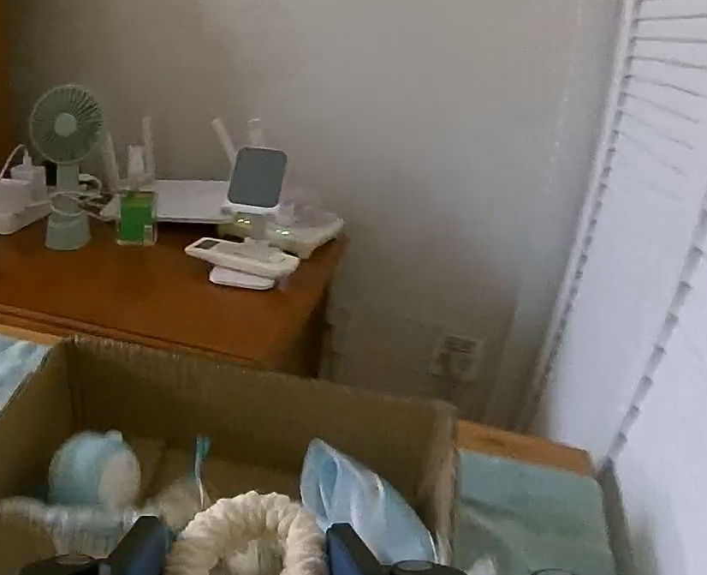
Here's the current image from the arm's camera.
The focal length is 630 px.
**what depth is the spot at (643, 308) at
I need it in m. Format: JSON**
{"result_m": 0.554}

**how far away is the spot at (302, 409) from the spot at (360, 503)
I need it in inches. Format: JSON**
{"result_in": 3.0}

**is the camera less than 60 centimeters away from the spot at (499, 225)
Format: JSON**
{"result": false}

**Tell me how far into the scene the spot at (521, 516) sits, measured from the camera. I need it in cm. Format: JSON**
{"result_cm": 36.6}

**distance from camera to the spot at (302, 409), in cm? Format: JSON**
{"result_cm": 34.4}

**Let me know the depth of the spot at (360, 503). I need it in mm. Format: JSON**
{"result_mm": 284}

